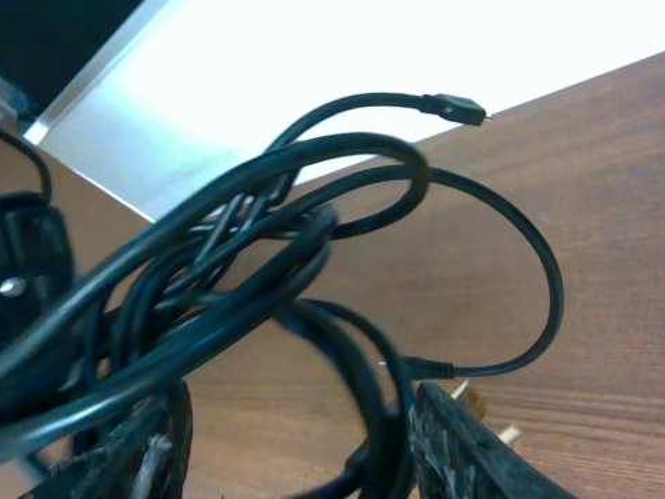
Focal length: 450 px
[INFO] camera range to point (71, 282) (centimeters): 17.0
[INFO] front-most of point (593, 198), point (158, 136): point (593, 198)
[INFO] range to point (437, 416) (centimeters): 7.9
